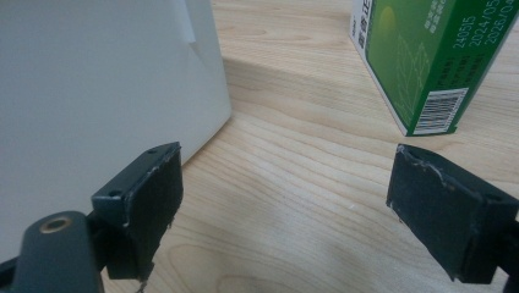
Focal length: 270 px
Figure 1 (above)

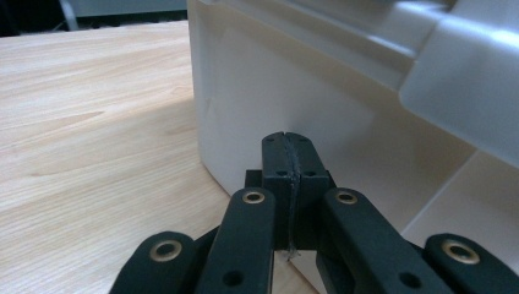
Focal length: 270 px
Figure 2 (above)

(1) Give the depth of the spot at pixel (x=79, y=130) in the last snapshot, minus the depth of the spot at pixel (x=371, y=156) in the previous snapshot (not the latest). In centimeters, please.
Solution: 5.7 cm
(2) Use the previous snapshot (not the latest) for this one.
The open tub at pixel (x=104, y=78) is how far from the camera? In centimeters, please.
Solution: approx. 9.8 cm
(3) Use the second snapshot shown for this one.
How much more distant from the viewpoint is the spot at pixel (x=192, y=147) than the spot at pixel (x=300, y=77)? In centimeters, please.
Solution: approx. 12.2 cm
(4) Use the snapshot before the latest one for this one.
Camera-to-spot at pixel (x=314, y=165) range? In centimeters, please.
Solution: approx. 15.3 cm
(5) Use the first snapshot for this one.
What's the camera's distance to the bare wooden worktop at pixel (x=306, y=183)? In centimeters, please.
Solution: approx. 14.5 cm
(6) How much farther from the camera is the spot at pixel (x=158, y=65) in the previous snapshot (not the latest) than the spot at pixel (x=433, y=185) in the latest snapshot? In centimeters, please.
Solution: 4.4 cm
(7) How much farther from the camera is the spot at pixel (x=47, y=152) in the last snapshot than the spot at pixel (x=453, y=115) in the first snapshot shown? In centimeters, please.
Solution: 4.4 cm
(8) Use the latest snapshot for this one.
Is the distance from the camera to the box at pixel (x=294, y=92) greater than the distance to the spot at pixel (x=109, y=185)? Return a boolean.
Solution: false
